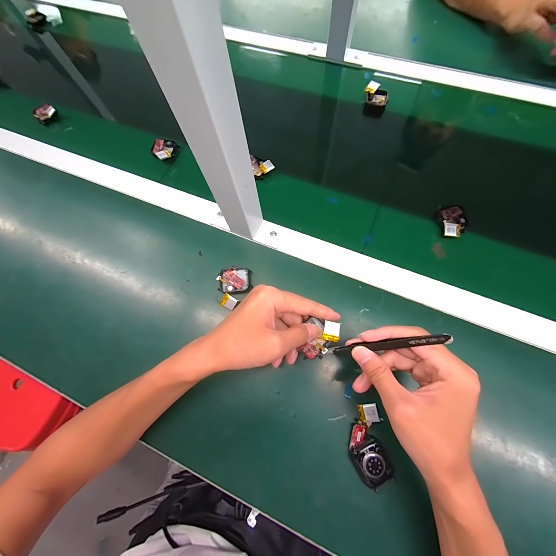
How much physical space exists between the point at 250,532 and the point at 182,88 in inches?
20.65

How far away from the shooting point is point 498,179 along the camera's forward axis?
98.3 cm

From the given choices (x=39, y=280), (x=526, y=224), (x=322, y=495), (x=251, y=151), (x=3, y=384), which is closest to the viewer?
(x=322, y=495)

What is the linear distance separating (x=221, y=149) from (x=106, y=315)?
11.64 inches

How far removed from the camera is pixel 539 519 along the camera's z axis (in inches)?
9.79

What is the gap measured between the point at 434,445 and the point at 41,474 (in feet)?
1.165

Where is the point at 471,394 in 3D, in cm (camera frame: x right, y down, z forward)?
(15.5, 9.3, 18.7)

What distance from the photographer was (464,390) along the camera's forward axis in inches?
7.39

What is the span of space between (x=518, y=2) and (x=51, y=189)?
2.933ft

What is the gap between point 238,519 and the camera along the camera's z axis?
34.3 centimetres

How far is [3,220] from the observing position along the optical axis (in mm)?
403

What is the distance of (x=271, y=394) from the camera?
0.298 m

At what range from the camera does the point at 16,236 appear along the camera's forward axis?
0.391 metres

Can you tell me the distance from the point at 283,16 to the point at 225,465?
34.44 inches

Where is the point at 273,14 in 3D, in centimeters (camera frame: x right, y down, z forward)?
(-1.0, -61.7, 54.8)

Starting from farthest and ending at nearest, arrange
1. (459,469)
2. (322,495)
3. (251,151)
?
(251,151), (322,495), (459,469)

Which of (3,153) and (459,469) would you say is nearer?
(459,469)

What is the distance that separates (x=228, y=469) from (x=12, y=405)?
69.6 centimetres

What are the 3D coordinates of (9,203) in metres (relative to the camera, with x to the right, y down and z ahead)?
(-0.475, -0.132, 0.415)

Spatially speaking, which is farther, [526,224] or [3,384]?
[526,224]

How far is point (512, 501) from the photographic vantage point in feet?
0.833

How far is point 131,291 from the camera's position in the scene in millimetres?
348

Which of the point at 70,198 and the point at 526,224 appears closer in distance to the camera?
the point at 70,198
